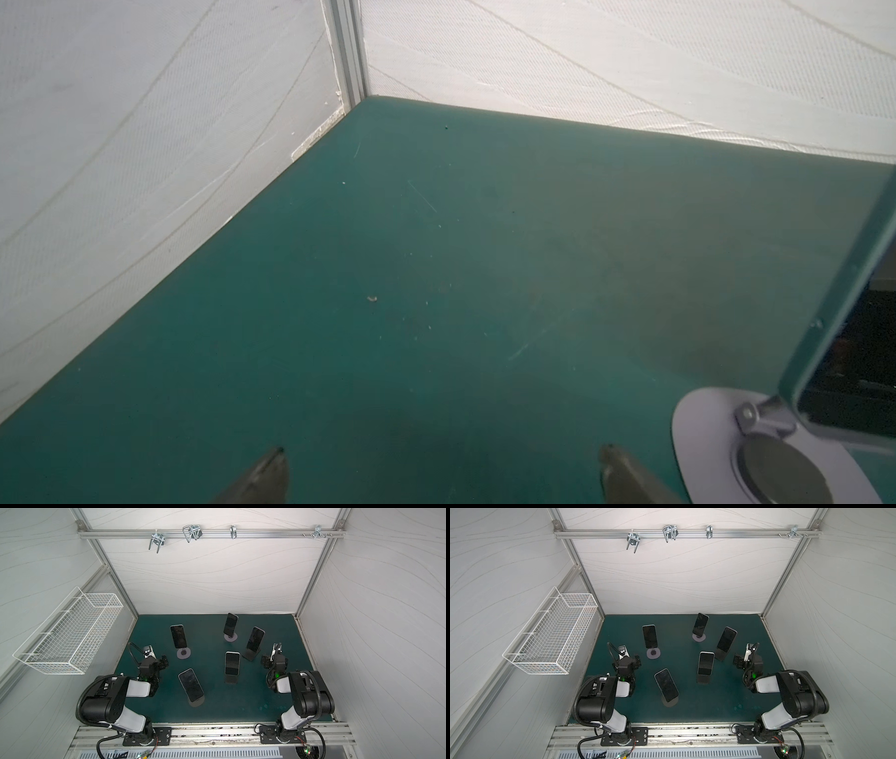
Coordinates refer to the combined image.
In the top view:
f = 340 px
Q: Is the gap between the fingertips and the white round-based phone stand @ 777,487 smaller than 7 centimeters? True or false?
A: False.
